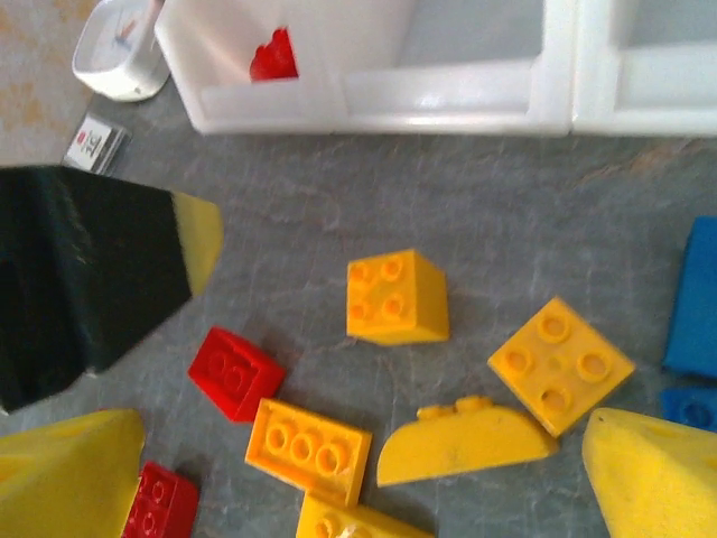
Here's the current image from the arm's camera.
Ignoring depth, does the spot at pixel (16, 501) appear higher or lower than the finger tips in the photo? Lower.
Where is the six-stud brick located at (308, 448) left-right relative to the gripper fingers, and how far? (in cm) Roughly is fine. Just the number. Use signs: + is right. -3
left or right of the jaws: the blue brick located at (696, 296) right
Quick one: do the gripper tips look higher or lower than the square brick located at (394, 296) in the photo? Lower.
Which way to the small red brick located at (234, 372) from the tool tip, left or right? left
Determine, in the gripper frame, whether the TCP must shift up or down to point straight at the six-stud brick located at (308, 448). down
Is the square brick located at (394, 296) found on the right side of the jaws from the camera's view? Yep.
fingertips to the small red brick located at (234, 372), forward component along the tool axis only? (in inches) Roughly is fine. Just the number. 5
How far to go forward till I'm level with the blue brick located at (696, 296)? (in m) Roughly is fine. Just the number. 0.05
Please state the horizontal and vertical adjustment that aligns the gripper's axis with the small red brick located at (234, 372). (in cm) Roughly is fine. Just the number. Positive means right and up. [-7, -8]
